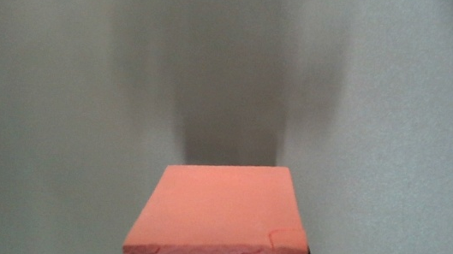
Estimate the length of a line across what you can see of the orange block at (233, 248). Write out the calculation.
True size ≈ 6.0 cm
Endpoints: (123, 248), (307, 248)
Apparent size = 307 - 123 = 184 px
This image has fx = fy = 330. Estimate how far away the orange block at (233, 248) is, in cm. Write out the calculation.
Depth = focal length · true size / apparent size = 330 · 6.0 / 184 = 10.8 cm
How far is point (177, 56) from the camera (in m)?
0.217
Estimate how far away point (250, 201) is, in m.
0.132
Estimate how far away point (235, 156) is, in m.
0.222
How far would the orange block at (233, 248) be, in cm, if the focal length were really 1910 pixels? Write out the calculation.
Depth = focal length · true size / apparent size = 1910 · 6.0 / 184 = 62.3 cm
